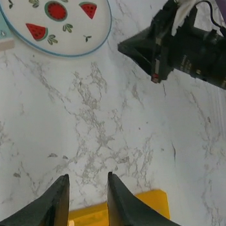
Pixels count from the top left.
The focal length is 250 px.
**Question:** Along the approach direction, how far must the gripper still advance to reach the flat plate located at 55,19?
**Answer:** The flat plate located at 55,19: 0.376 metres.

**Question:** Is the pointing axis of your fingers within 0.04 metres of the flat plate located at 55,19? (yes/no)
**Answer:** No.

